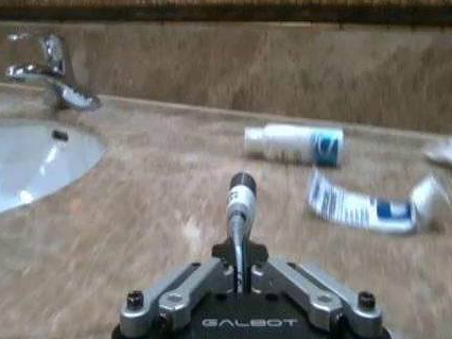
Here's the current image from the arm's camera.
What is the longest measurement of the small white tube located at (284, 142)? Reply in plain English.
Measured along its longest side, the small white tube located at (284, 142) is about 13.7 centimeters.
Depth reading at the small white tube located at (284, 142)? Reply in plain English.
From the viewpoint of this photo, the small white tube located at (284, 142) is 48.8 centimeters away.
